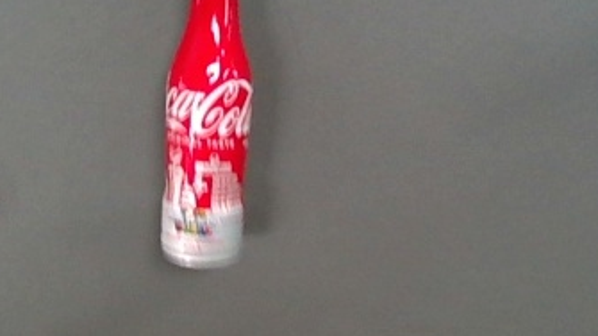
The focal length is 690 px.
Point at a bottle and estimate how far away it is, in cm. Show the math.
Position in the image: (207, 81)
Endpoints: (166, 107), (249, 110)
Span in the image = √((249 - 166)² + (110 - 107)²) = 83 px
Actual span ≈ 4.9 cm
Distance from the camera = focal length × actual span / span in the image = 690 × 4.9 / 83 = 40.7 cm
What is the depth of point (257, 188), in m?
0.463
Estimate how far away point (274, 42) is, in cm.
43.4
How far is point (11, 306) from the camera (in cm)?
46.7
